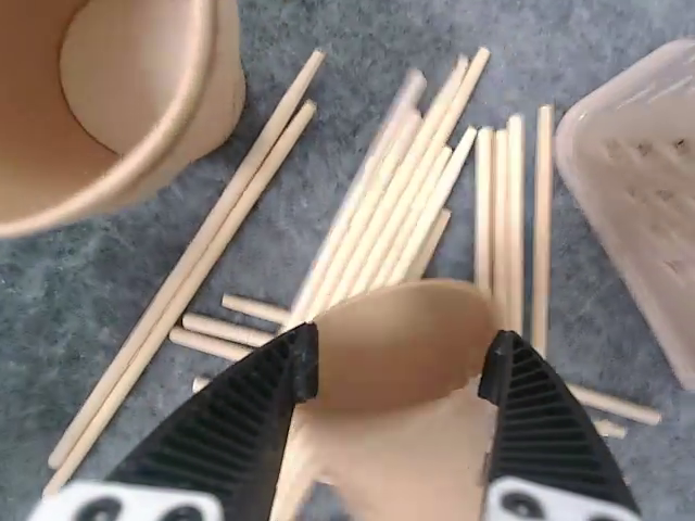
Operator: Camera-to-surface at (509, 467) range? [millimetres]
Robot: Roughly 84 mm.
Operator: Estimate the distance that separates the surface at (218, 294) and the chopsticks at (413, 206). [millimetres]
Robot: Roughly 86 mm.
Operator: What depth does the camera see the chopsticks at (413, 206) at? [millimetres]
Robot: Roughly 193 mm.
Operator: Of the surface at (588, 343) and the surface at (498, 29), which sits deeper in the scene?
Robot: The surface at (588, 343).
